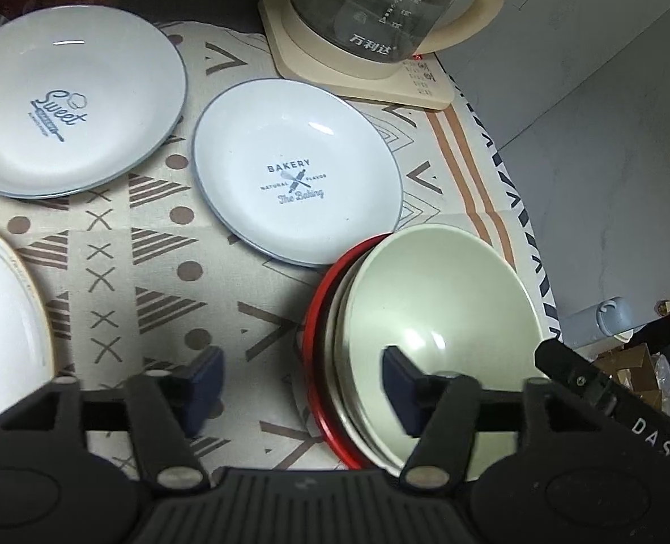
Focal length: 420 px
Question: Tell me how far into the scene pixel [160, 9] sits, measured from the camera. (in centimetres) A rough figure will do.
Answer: From the viewpoint of this photo, pixel [160, 9] is 33 cm away.

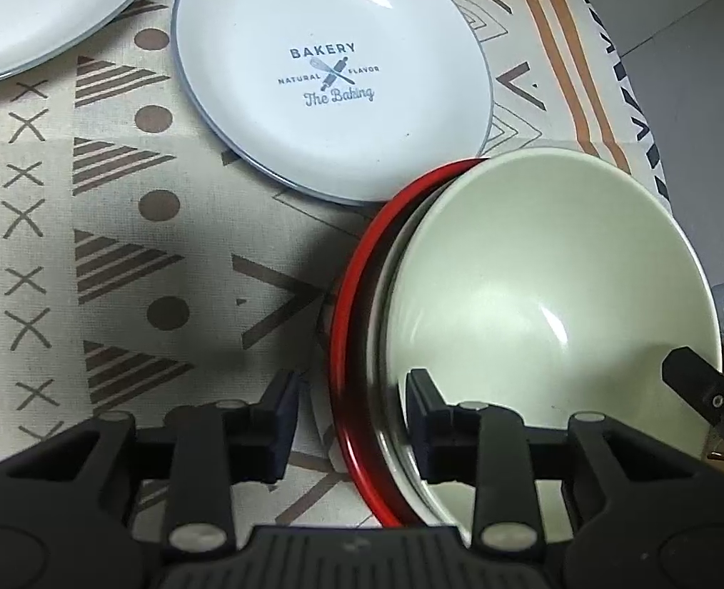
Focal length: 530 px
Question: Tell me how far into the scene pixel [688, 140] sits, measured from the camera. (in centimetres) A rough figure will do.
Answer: From the viewpoint of this photo, pixel [688, 140] is 83 cm away.

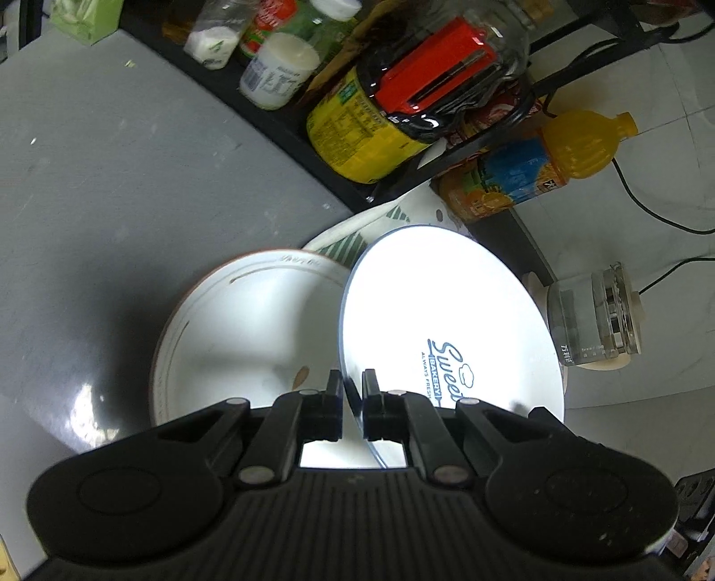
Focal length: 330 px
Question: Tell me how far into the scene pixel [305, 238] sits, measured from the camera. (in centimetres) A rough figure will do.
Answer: From the viewpoint of this photo, pixel [305, 238] is 28 cm away.

